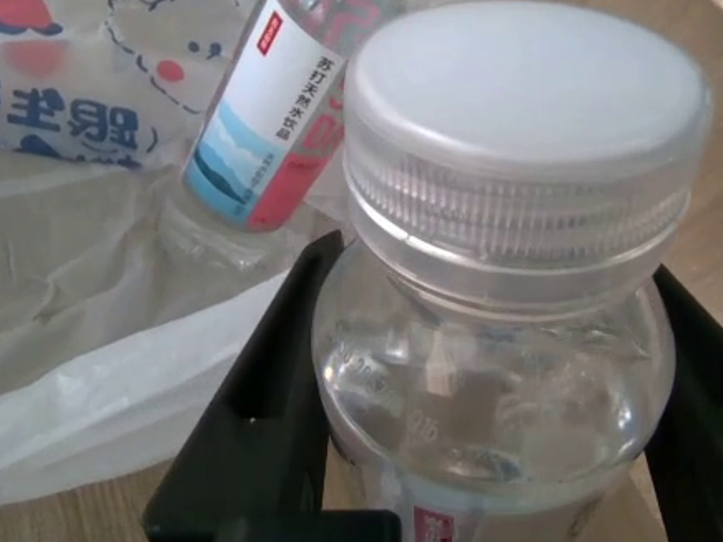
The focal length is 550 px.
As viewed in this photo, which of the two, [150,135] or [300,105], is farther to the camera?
[150,135]

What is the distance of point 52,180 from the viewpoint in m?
0.290

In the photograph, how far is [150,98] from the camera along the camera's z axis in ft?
1.053

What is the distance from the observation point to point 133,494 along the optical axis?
0.214 m

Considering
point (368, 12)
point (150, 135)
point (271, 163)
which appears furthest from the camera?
point (150, 135)

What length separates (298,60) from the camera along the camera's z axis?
204 millimetres

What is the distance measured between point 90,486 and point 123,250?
12.7cm

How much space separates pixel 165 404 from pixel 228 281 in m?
0.116

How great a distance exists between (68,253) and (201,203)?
2.78 inches

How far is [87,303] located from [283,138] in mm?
129

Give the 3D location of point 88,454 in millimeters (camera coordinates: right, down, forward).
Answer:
(-93, 63, 195)

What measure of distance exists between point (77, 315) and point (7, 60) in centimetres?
12.5

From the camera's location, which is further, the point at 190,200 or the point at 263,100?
the point at 190,200

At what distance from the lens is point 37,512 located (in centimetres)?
19.7

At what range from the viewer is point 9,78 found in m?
0.278

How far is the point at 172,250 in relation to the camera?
30.1 cm

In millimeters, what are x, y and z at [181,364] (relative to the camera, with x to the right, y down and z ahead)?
(-61, 32, 194)

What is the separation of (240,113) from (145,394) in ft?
0.382

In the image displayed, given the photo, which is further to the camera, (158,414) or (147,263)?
(147,263)

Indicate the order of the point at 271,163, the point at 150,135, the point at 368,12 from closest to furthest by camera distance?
1. the point at 368,12
2. the point at 271,163
3. the point at 150,135

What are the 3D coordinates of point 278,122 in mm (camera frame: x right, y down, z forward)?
(-33, -60, 224)

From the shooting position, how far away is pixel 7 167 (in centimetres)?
28.1

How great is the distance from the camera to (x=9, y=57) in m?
0.274
